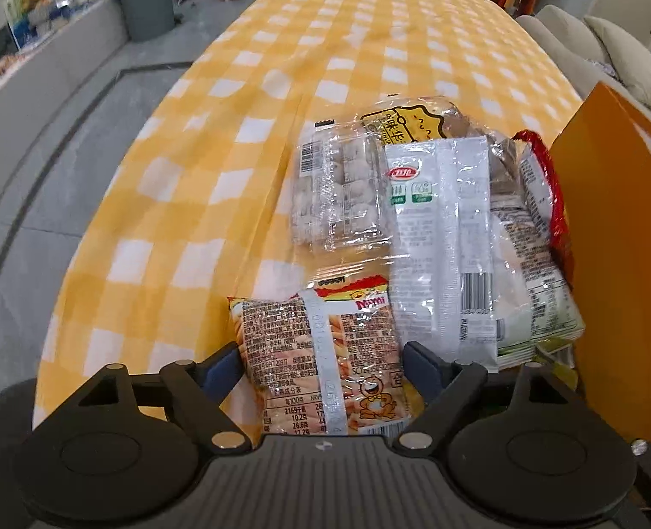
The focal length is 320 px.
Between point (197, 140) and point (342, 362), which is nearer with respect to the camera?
point (342, 362)

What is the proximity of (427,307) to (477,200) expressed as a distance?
64mm

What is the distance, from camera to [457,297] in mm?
145

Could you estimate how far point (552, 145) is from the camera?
0.217 metres

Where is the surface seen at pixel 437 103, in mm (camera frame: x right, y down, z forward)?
(80, -115, 196)

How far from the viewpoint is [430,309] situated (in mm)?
148

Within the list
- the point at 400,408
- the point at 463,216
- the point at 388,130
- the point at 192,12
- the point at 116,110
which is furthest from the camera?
the point at 192,12

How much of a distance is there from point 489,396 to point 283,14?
0.476m

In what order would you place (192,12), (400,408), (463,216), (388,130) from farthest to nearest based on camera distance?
1. (192,12)
2. (388,130)
3. (463,216)
4. (400,408)

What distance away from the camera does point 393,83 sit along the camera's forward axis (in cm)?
26.8

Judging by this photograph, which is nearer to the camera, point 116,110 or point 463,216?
point 463,216

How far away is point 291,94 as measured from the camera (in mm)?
244

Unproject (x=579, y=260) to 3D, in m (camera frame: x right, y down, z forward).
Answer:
(0.185, -0.004, 0.178)

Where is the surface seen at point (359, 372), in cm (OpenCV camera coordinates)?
(1.5, 4.6, 13.0)

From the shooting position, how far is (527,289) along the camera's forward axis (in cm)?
14.5

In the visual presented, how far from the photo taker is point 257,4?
0.362 meters

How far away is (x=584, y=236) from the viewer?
0.175m

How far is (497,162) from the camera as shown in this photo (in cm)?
17.8

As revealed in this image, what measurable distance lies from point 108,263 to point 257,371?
0.122 m

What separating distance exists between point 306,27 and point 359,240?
1.064 feet

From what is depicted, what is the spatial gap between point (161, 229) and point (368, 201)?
126mm

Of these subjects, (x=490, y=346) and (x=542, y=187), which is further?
(x=542, y=187)

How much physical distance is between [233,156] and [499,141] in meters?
0.189
